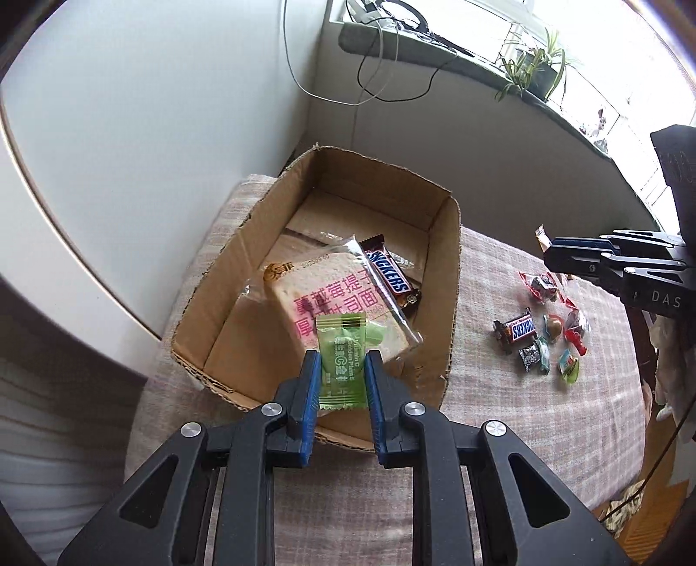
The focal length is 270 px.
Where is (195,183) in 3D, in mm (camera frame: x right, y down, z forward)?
(-142, -101, 215)

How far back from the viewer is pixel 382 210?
12.00 inches

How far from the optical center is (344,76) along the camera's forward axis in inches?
18.49

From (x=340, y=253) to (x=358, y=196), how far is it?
12.3 centimetres

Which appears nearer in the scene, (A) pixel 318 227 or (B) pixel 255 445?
(B) pixel 255 445

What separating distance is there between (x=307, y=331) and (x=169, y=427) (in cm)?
14.0

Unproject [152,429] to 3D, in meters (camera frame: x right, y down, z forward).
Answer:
(-0.153, 0.113, 0.153)

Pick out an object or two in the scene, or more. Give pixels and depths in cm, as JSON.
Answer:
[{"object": "box", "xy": [453, 279], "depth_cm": 20.8}, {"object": "green sachet", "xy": [342, 362], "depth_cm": 12.1}, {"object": "bread pack", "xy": [322, 301], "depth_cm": 19.2}]

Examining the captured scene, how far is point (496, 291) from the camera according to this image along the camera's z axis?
11.43 inches

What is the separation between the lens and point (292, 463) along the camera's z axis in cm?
6.5

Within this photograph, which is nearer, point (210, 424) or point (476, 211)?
point (210, 424)

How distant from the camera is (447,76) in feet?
1.39

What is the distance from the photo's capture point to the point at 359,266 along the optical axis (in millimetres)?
207

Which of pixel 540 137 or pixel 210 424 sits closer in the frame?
pixel 210 424

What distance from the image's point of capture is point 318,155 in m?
0.27

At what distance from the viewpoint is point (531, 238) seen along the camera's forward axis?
30.13 inches

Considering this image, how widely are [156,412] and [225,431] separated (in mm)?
159

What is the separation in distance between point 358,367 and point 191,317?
0.11 m
